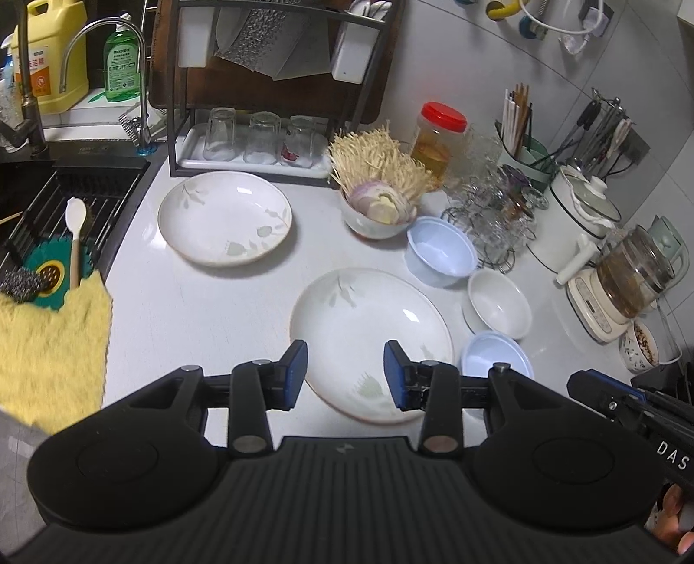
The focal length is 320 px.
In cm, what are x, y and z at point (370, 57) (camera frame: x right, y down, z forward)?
(3.3, -30.2, 38.4)

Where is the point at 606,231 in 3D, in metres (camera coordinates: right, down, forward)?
(0.527, -0.083, 0.500)

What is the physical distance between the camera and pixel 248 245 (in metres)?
0.418

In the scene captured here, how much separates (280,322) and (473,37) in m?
0.613

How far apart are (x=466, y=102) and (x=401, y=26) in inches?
8.44

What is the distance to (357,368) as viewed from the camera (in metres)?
0.348

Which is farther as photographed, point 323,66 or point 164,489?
point 323,66

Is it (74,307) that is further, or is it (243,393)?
(74,307)

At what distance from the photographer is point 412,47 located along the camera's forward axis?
49.0 cm

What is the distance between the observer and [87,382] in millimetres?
246

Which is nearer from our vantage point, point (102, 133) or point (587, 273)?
point (102, 133)

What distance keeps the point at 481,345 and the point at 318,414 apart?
0.763 feet

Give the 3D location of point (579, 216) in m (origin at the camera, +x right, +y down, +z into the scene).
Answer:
(0.452, -0.108, 0.505)

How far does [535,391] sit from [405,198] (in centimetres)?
37.3

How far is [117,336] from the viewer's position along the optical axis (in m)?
0.291

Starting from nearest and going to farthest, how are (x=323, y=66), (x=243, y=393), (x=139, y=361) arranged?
(x=243, y=393), (x=139, y=361), (x=323, y=66)

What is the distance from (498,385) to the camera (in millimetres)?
86

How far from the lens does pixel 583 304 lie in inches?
20.43

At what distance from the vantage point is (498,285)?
469mm

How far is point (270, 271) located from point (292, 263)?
0.033 meters

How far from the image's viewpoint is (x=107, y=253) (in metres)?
0.348

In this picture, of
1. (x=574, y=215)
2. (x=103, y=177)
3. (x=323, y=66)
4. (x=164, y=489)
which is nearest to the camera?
(x=164, y=489)

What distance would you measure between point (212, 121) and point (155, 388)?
20.48 inches
